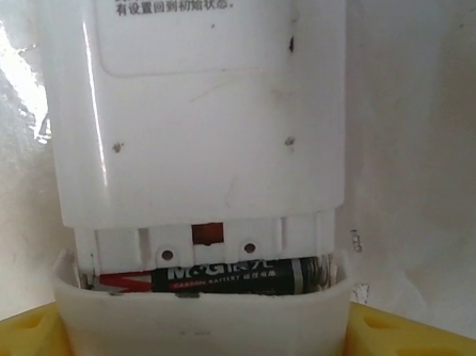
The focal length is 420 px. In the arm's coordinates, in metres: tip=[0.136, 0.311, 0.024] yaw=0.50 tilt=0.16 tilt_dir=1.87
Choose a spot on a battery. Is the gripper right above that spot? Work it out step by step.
Battery: at (289, 277)
Where the gripper would land: (203, 323)
Offset right in the picture ~ 0.016 m
Offset up in the picture ~ 0.017 m
Picture right, in the arm's axes = (cos(yaw), sin(yaw)) = (cos(0.50), sin(0.50)) = (0.878, 0.479)
Picture up, in the arm's axes = (-sin(yaw), cos(yaw)) = (-0.479, 0.878)
Move = offset right * picture right + offset up * picture up = 0.016 * (0.878, 0.479) + 0.017 * (-0.479, 0.878) = (0.006, 0.023) m
Goal = tip + move = (0.136, 0.311) + (0.006, 0.023) = (0.142, 0.334) m
Length of the move = sqrt(0.006**2 + 0.023**2) = 0.024 m
Lined up (within 0.02 m)? 0.024 >= 0.02, so no
